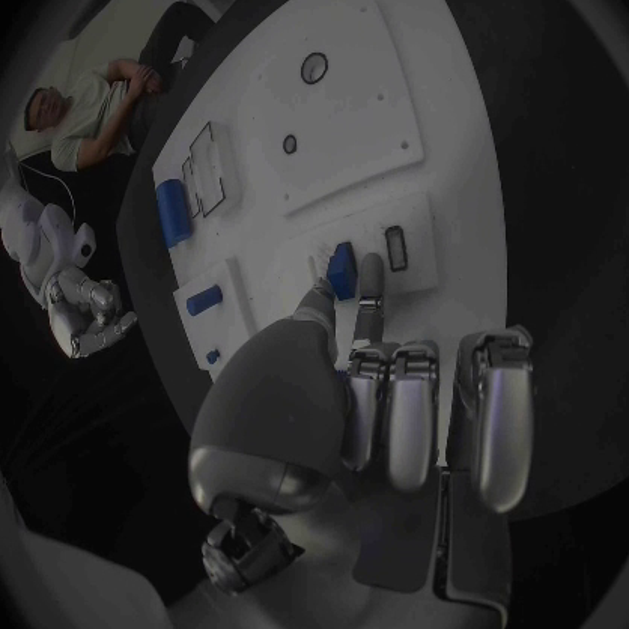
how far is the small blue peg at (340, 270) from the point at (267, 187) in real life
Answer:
Roughly 0.097 meters.
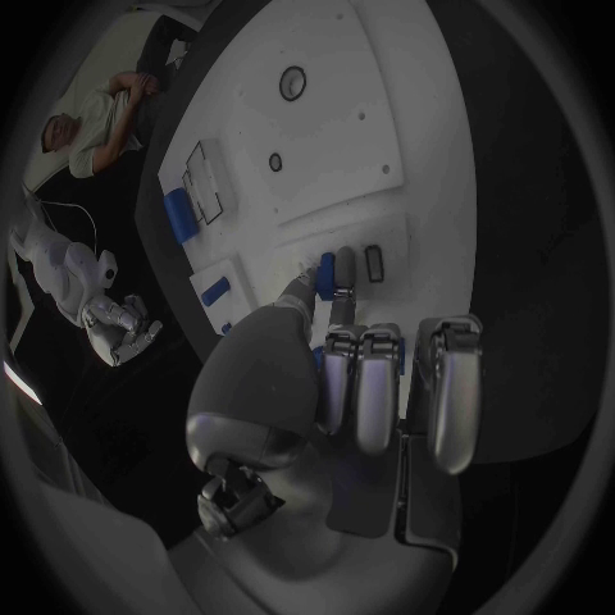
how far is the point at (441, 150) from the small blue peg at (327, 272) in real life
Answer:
Roughly 0.104 meters.
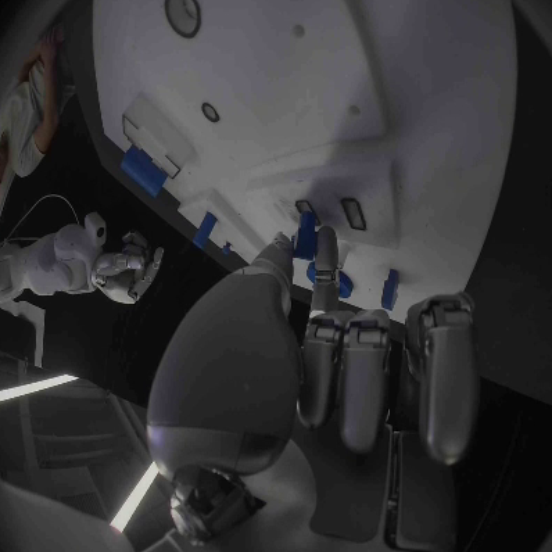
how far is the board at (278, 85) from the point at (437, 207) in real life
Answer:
Roughly 0.089 meters.
